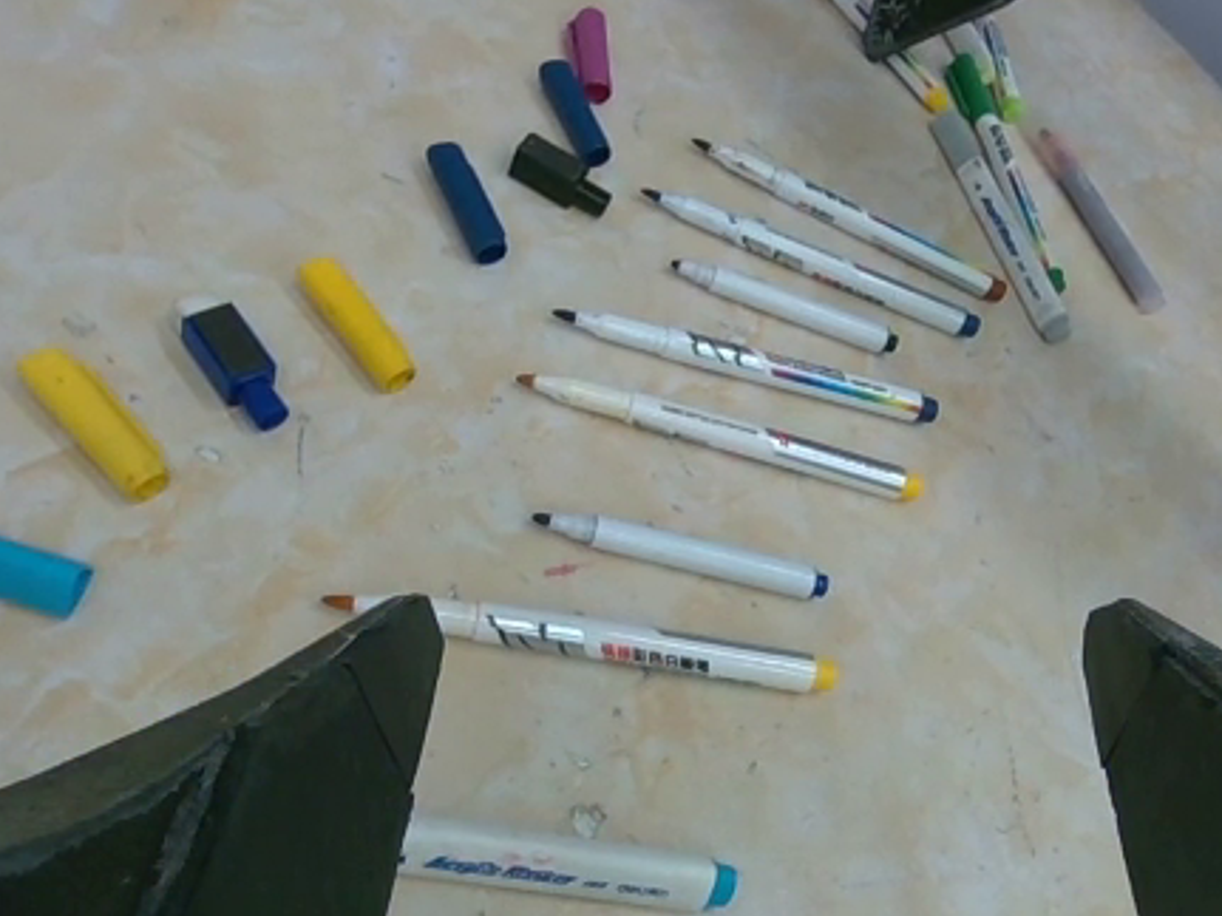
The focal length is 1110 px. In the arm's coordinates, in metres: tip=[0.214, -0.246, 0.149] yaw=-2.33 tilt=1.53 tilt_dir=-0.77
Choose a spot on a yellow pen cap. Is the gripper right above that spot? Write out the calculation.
Yellow pen cap: pixel (72, 392)
Spot straight below the gripper: (523, 911)
Offset right in the image ≈ -0.126 m
Offset up in the image ≈ 0.096 m
Image right, in the arm's axes = (cos(yaw), sin(yaw)) = (cos(-2.33), sin(-2.33)) = (-0.688, -0.725)
Image up, in the arm's axes = (-sin(yaw), cos(yaw)) = (0.725, -0.688)
Move = offset right · image right + offset up · image up = -0.126 · (-0.688, -0.725) + 0.096 · (0.725, -0.688) = (0.156, 0.025) m
Target = tip + move = (0.214, -0.246) + (0.156, 0.025) = (0.370, -0.221) m
Distance to move = √(0.156² + 0.025²) = 0.158 m
Lined up (within 0.02 m)? 0.158 ≥ 0.02, so no
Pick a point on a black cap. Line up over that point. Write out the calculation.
Black cap: pixel (545, 165)
Spot straight below the gripper: (523, 911)
Offset right in the image ≈ -0.031 m
Offset up in the image ≈ 0.226 m
Image right, in the arm's axes = (cos(yaw), sin(yaw)) = (cos(-2.33), sin(-2.33)) = (-0.688, -0.725)
Image up, in the arm's axes = (-sin(yaw), cos(yaw)) = (0.725, -0.688)
Move = offset right · image right + offset up · image up = -0.031 · (-0.688, -0.725) + 0.226 · (0.725, -0.688) = (0.185, -0.133) m
Target = tip + move = (0.214, -0.246) + (0.185, -0.133) = (0.399, -0.379) m
Distance to move = √(0.185² + (-0.133)²) = 0.228 m
Lined up to begin with (within 0.02 m)? 0.228 ≥ 0.02, so no
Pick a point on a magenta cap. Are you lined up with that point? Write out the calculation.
Magenta cap: pixel (588, 38)
Spot straight below the gripper: (523, 911)
Offset right in the image ≈ -0.025 m (measured in the arm's xy plane; from this camera angle, the point appears right of the landing spot)
Offset up in the image ≈ 0.306 m
Image right, in the arm's axes = (cos(yaw), sin(yaw)) = (cos(-2.33), sin(-2.33)) = (-0.688, -0.725)
Image up, in the arm's axes = (-sin(yaw), cos(yaw)) = (0.725, -0.688)
Move = offset right · image right + offset up · image up = -0.025 · (-0.688, -0.725) + 0.306 · (0.725, -0.688) = (0.239, -0.192) m
Target = tip + move = (0.214, -0.246) + (0.239, -0.192) = (0.453, -0.438) m
Distance to move = √(0.239² + (-0.192)²) = 0.307 m
Lined up (within 0.02 m)? 0.307 ≥ 0.02, so no
